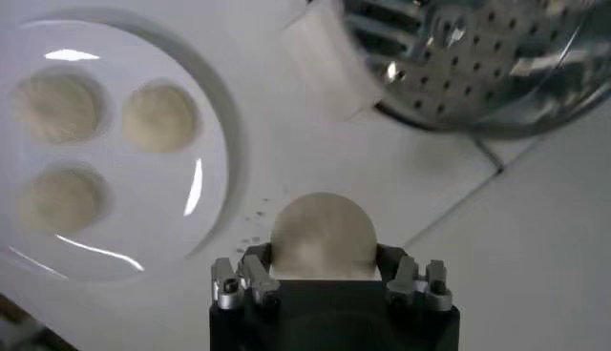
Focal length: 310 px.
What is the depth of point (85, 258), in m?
0.42
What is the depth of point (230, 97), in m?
0.41
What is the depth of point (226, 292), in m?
0.14
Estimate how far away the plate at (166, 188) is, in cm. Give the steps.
Physical span: about 31.9 cm
Edges: (114, 28), (114, 278)
Span in pixels = 278 - 28 = 250 px
Depth = focal length * physical span / span in pixels = 310 * 31.9 / 250 = 39.6 cm
